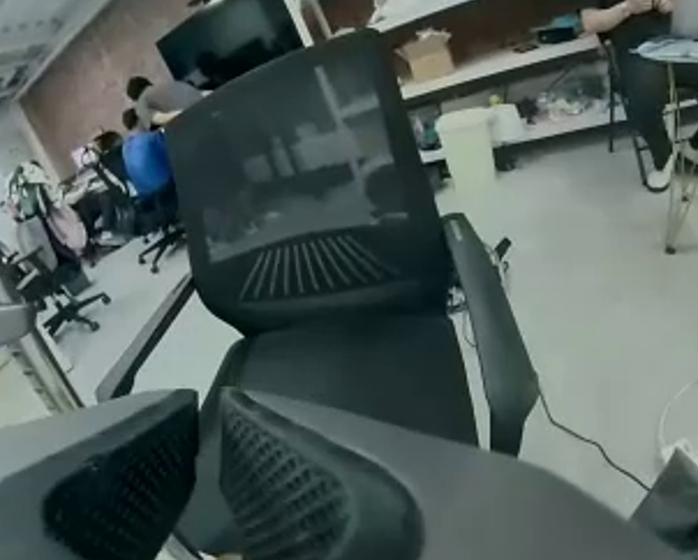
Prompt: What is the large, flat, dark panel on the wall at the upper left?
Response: A screen, likely a TV

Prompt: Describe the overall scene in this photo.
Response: A tilted view shows an indoor workspace with a pale floor, with a black mesh-backed office chair in the middle and the gripper's dark fingers at the bottom. People are in the background, near cluttered desks on the left and at the upper right. White shelves holding assorted items run along the back wall.

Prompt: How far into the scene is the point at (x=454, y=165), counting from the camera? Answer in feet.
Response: ~6.9 ft

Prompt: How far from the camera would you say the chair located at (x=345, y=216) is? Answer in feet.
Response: ~2.1 ft

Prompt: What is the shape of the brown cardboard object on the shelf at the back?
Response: Boxy, roughly rectangular

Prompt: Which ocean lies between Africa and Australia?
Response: The Indian Ocean lies between Africa and Australia.

